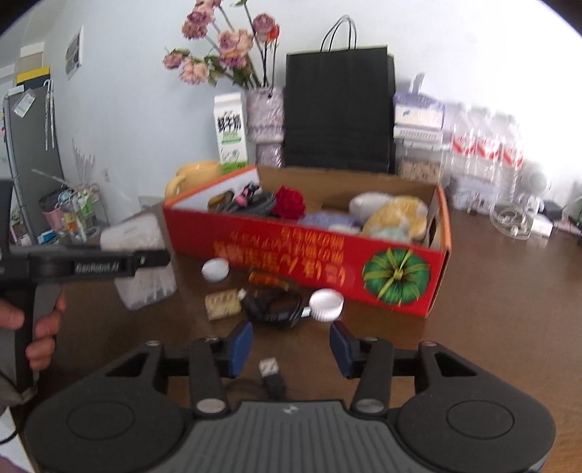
Input: Someone named the side of the tan packet at (x=223, y=309) that the white cap at (x=325, y=300) is on and got it right. Which side did they name, right or left? Answer in JSON.
Output: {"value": "right"}
Input: With image rows numbered from the top starting at zero, is the row number of the black USB plug larger than that of the white cap at (x=325, y=300)? Answer in JSON.
Output: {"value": "yes"}
Input: Turn the image upside down: which of the black USB plug or the candy wrapper would now appear higher? Answer in JSON.
Output: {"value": "the black USB plug"}
Input: If the arm carries something sideways from the tan packet at (x=223, y=309) to the white cap at (x=325, y=300), which direction does it move across the picture, left or right? Answer in JSON.
Output: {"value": "right"}
